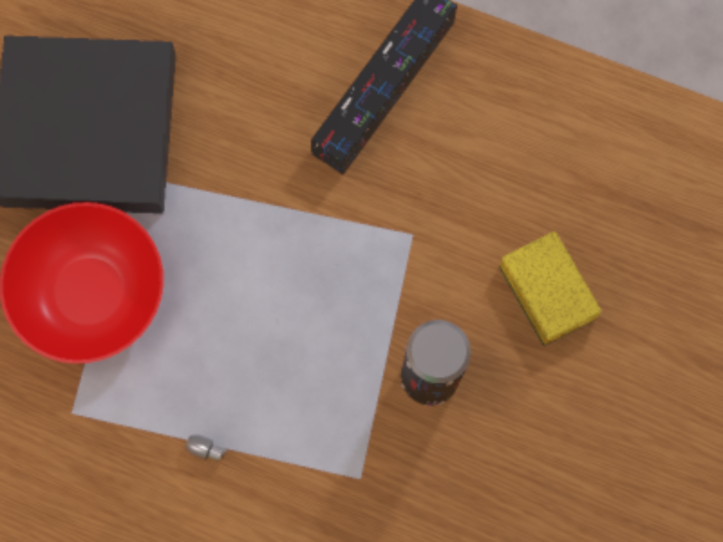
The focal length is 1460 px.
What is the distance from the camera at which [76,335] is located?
133.6cm

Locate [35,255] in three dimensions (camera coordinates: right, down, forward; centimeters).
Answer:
(-30.3, -1.4, 134.0)

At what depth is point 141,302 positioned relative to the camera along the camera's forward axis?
1.335 meters

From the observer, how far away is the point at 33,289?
52.74 inches

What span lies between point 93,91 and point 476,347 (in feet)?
1.414

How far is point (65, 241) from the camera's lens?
135.0 cm

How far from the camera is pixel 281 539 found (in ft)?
4.270

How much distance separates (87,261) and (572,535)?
1.662ft

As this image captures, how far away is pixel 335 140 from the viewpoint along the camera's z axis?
4.406ft

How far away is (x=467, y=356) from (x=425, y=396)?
0.088m

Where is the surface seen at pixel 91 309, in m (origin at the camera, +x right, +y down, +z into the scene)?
(-0.251, 0.036, 1.344)

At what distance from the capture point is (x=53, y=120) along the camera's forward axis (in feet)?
4.441

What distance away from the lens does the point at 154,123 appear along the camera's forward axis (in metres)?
1.354

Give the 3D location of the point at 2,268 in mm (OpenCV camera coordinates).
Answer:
(-327, -2, 1313)

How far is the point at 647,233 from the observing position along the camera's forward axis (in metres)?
1.372

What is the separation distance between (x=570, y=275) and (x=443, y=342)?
0.586 feet
